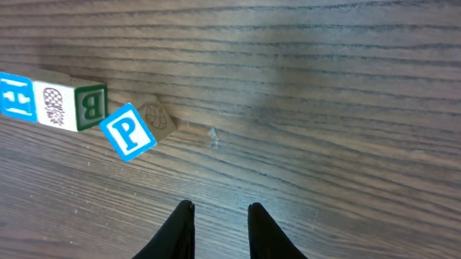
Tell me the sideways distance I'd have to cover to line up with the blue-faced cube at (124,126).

2.5 inches left

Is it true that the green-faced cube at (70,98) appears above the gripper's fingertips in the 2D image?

Yes

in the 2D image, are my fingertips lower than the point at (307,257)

No

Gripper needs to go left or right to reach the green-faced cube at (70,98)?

Left

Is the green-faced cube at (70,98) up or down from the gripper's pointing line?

Up

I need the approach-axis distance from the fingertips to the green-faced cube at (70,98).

2.7 inches

